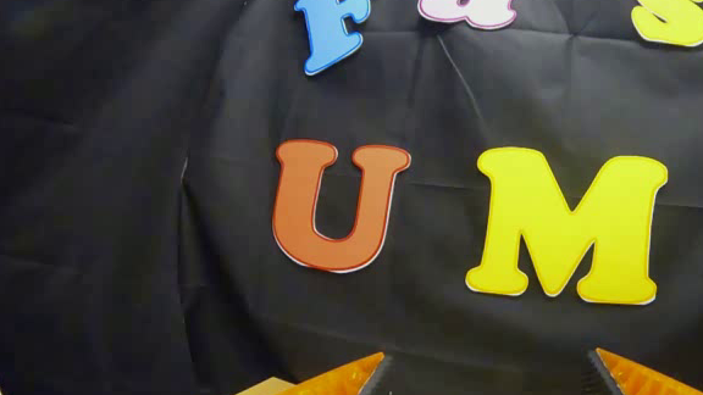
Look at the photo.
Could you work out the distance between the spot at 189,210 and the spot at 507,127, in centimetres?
74.1

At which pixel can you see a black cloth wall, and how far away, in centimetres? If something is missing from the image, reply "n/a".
503,284, 57.8 centimeters

